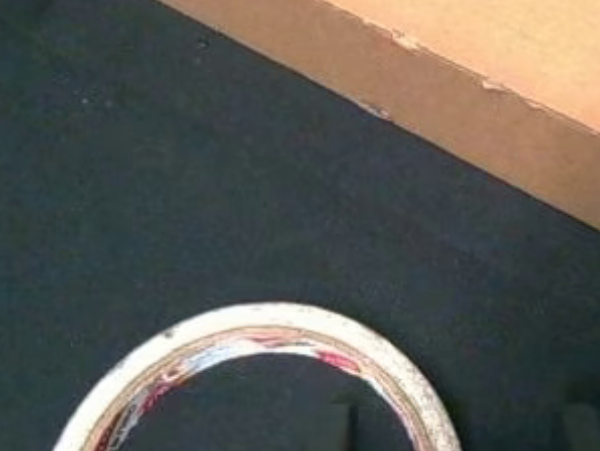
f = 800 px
Say the depth of the spot at 232,101. Tell me briefly. -> 24.0 cm from the camera.
Say the depth of the spot at 180,276. Tell me briefly. -> 21.3 cm from the camera.
Say the depth of the white tape seen at 252,327. Tell me briefly. -> 19.7 cm from the camera.
